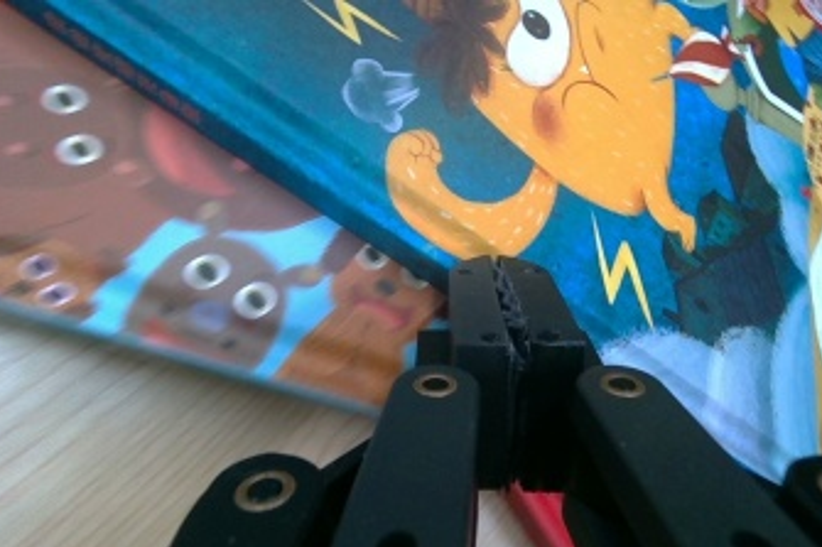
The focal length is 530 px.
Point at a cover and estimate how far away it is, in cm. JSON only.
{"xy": [617, 141], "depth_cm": 15.5}
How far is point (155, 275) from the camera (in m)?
0.090
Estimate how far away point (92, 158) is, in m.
0.091
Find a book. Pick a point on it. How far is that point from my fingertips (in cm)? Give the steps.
Where the fingertips would meet: pixel (489, 303), depth ≈ 11.2 cm
Book: pixel (106, 229), depth ≈ 8.9 cm
Forward = object depth − fingertip depth = 8.9 − 11.2 = -2.3 cm
Right of the fingertips ≈ -6.6 cm
Down from the fingertips ≈ -1.3 cm
Straight-line distance = √(forward² + right² + down²) = √((-2.3)² + (-6.6)² + (-1.3)²) = 7.1 cm
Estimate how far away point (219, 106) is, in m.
0.099
